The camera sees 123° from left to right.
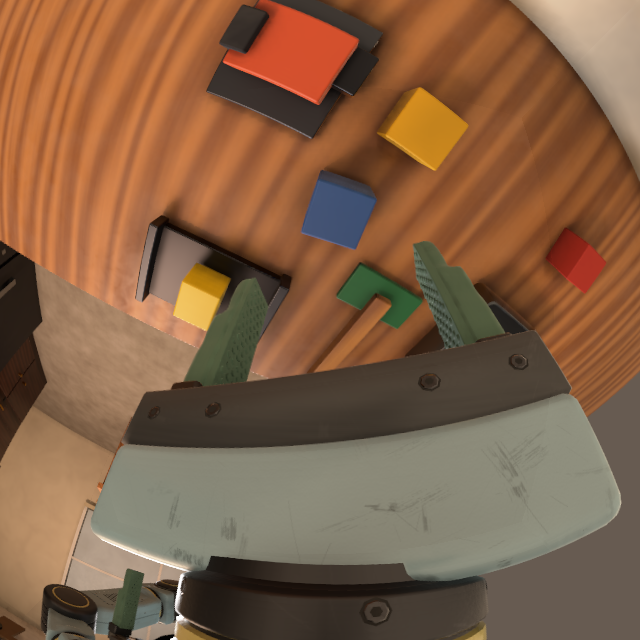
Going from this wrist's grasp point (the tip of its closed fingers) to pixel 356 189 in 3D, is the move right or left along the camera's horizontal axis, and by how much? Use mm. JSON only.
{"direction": "right", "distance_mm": 21}

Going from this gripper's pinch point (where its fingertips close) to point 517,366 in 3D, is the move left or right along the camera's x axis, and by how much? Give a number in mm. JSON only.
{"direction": "right", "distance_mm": 33}

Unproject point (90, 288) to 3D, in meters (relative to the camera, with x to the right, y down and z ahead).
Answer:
(-0.335, -0.046, 0.344)

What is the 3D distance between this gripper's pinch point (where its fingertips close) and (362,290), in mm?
180

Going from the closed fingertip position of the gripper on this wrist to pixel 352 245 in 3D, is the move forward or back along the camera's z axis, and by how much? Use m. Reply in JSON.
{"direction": "forward", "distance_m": 0.098}

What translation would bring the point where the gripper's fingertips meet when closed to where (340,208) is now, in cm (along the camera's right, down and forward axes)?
(0.8, -6.8, 7.8)

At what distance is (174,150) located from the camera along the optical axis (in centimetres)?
23.9

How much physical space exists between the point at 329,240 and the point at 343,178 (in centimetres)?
6.1

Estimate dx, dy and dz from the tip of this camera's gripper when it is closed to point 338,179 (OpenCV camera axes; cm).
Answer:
(0.8, -9.8, 8.5)

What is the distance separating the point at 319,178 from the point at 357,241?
62 mm

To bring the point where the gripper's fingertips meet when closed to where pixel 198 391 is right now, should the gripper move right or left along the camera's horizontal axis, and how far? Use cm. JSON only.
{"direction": "left", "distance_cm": 4.1}

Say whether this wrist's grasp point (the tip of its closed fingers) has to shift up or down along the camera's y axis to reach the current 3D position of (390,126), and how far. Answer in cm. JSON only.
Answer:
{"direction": "up", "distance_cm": 12.3}

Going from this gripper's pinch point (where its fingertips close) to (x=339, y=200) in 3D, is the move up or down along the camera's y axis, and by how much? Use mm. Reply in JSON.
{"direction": "up", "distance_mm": 73}

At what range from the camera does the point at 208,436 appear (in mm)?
61

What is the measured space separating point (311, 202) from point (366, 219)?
47mm

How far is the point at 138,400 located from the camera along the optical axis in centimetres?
206.7

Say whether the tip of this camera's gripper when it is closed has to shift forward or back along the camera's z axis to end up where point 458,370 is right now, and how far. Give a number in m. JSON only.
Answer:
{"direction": "back", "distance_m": 0.093}

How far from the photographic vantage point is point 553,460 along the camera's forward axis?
0.035m

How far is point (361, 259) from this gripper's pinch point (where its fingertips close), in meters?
0.170

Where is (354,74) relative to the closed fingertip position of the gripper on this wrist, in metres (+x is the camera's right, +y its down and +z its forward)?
(0.018, -0.164, 0.021)
